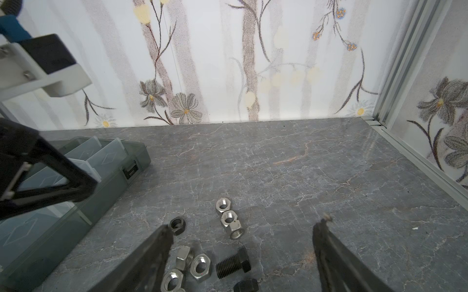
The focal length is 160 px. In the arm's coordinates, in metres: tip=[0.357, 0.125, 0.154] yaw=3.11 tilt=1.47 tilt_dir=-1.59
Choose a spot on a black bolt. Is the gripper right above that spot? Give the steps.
Black bolt: at (238, 262)
Going straight down, the gripper lands: below the picture
Error right in the picture ~ -0.013 m
Error up in the picture ~ 0.044 m
Picture right, in the arm's axes = (cos(yaw), sin(yaw)) = (cos(3.11), sin(3.11)) = (-1.000, 0.032)
Picture up, in the arm's axes = (-sin(yaw), cos(yaw)) = (-0.032, -1.000)
Move = error right * picture right + error up * picture up = -0.013 * (-1.000, 0.032) + 0.044 * (-0.032, -1.000) = (0.012, -0.044) m
Target = tip + move = (0.357, 0.125) + (0.012, -0.044) = (0.369, 0.081) m
Distance to move = sqrt(0.012**2 + (-0.044)**2) = 0.046 m
Lined up (within 0.02 m)? 0.046 >= 0.02, so no
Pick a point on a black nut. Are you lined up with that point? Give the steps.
Black nut: at (178, 222)
Going straight down, the gripper lands: below the picture
Error right in the picture ~ -0.112 m
Error up in the picture ~ 0.105 m
Picture right, in the arm's axes = (cos(yaw), sin(yaw)) = (cos(3.11), sin(3.11)) = (-1.000, 0.032)
Picture up, in the arm's axes = (-sin(yaw), cos(yaw)) = (-0.032, -1.000)
Move = error right * picture right + error up * picture up = -0.112 * (-1.000, 0.032) + 0.105 * (-0.032, -1.000) = (0.109, -0.109) m
Target = tip + move = (0.357, 0.125) + (0.109, -0.109) = (0.466, 0.016) m
Distance to move = sqrt(0.109**2 + (-0.109)**2) = 0.154 m
Lined up (within 0.02 m)? 0.154 >= 0.02, so no
